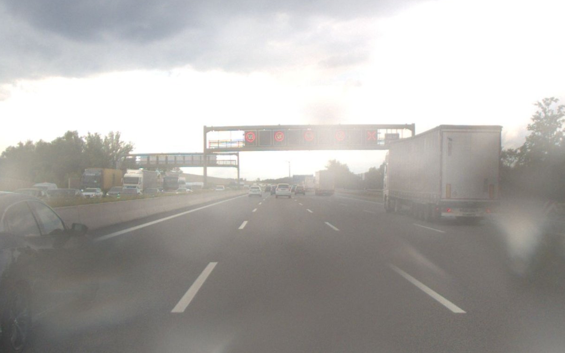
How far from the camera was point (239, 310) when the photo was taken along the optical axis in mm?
9296

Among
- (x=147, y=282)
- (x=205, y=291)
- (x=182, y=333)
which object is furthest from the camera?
(x=147, y=282)

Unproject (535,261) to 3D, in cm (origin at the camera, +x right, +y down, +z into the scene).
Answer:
(542, 173, 1611)

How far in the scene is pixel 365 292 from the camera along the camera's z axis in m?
10.9

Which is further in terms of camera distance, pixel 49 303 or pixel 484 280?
pixel 484 280

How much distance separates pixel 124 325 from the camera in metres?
8.25

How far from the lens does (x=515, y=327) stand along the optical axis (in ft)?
27.3

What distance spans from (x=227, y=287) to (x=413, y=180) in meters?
27.2

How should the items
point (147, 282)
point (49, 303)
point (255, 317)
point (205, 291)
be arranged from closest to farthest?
point (49, 303) → point (255, 317) → point (205, 291) → point (147, 282)

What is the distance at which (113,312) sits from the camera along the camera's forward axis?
9.17m

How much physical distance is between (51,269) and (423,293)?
18.8 feet

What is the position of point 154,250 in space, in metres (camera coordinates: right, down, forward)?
(-3.02, 1.67, 17.80)

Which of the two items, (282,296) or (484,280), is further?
(484,280)

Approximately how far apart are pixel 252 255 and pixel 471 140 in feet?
52.6

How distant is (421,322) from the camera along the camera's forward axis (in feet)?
28.0

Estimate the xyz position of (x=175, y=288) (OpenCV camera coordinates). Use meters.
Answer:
(-1.61, 1.61, 11.35)

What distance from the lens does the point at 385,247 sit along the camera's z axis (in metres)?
19.5

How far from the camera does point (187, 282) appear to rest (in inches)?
477

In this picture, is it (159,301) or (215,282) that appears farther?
(215,282)

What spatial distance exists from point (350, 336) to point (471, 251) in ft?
37.5

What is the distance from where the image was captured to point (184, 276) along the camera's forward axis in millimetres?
12944

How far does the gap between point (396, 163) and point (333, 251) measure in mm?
25176

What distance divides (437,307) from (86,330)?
4.45m
